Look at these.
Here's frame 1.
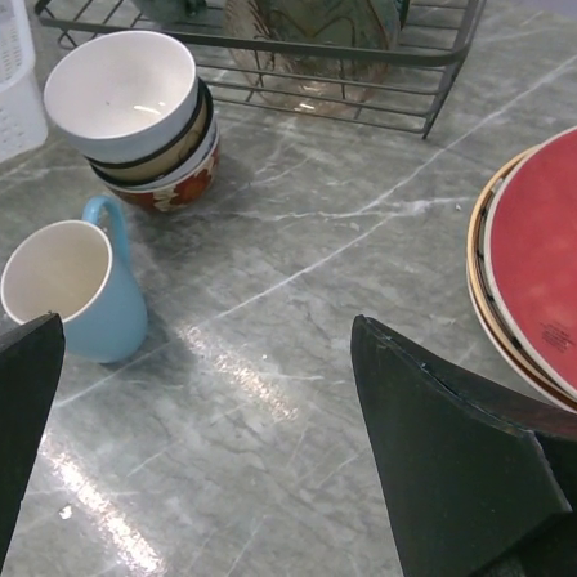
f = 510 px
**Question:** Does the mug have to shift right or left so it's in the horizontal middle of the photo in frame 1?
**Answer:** right

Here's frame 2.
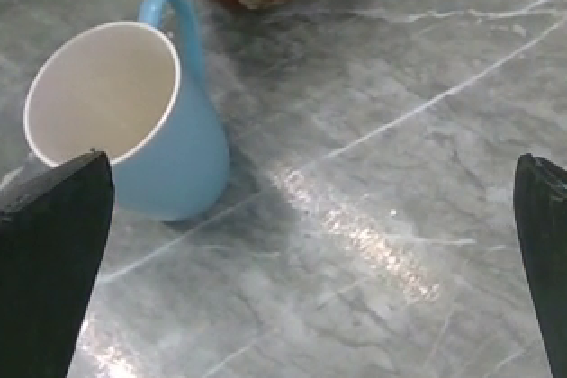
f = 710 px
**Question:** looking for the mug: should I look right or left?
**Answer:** left

